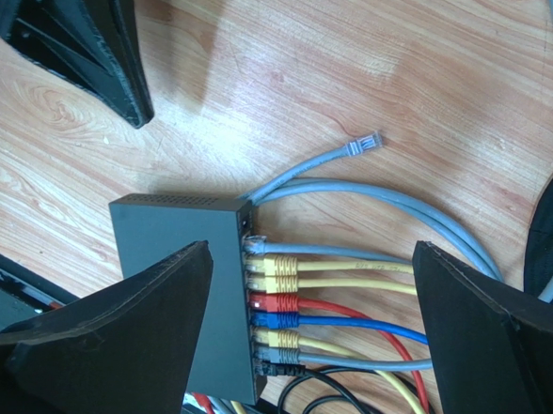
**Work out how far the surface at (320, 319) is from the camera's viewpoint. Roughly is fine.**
Approximately 284 millimeters.

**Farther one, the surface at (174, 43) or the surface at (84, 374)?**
The surface at (174, 43) is the more distant one.

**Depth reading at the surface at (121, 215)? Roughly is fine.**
It's 291 millimeters away.

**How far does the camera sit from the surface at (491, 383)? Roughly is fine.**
Around 80 millimeters.

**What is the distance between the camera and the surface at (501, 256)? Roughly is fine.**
Its depth is about 255 millimeters.

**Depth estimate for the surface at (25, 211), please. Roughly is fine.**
377 millimeters, roughly.

